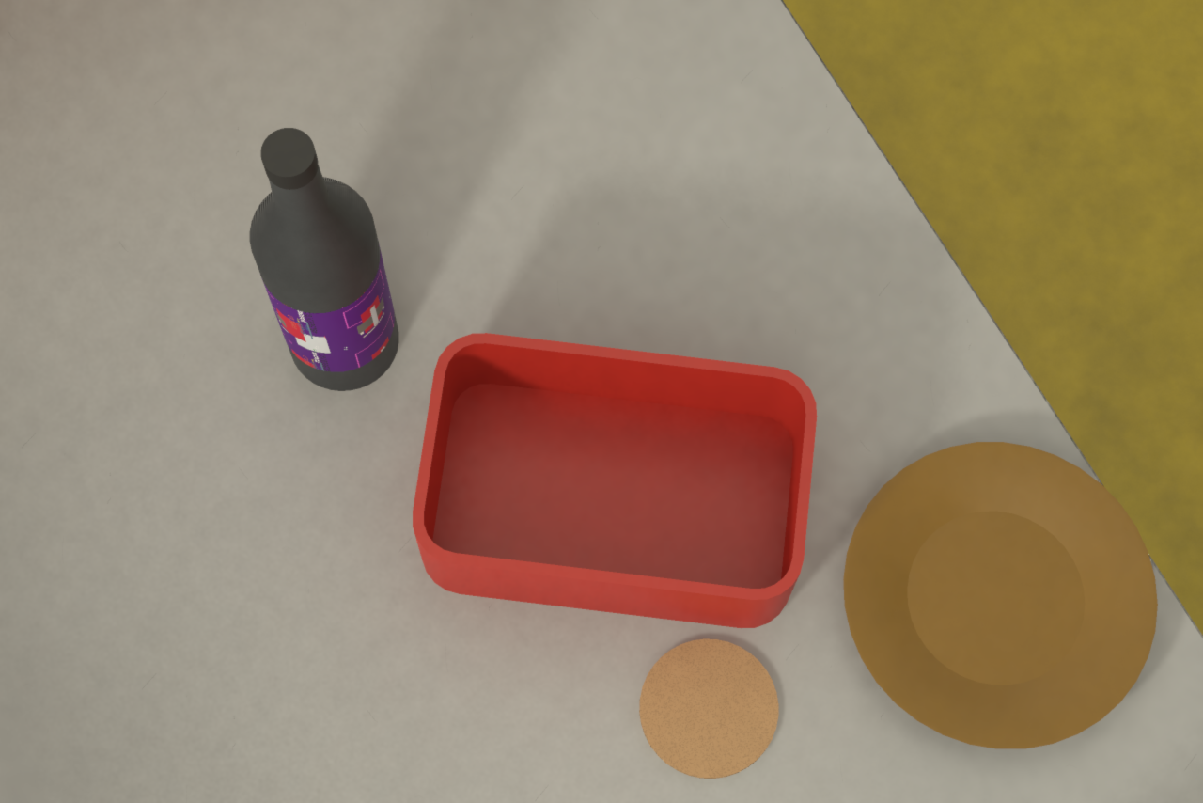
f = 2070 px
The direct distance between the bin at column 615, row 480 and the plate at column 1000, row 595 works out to 0.27 m.
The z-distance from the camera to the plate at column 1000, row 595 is 1.38 m.
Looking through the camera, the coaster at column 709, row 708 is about 1.35 m away.
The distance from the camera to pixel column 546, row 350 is 1.34 m.
